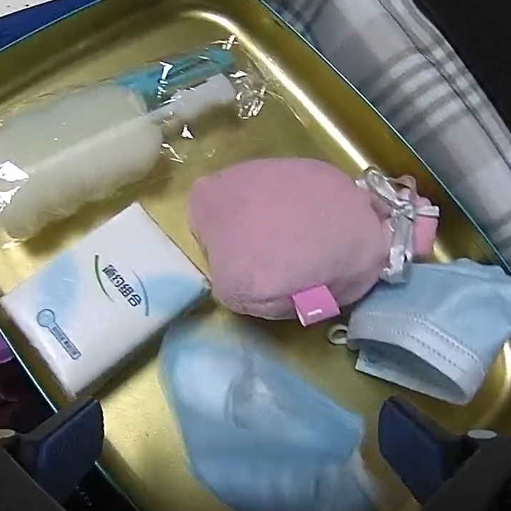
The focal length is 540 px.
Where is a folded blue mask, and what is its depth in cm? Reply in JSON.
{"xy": [435, 330], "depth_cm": 19.6}
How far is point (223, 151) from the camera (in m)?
0.261
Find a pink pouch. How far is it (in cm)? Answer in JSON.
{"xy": [277, 244], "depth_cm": 19.9}
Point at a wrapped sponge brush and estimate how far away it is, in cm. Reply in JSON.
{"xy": [75, 165], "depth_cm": 21.8}
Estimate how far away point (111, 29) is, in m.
0.261
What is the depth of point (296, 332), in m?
0.231
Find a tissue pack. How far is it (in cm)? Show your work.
Position in the image: (104, 302)
Edges: (36, 350), (173, 243)
Size in the image = sqrt((173 - 36)^2 + (350 - 243)^2) = 174 px
Physical size: about 6.9 cm
Distance from the camera = focal length * physical size / size in the image = 540 * 6.9 / 174 = 21.4 cm
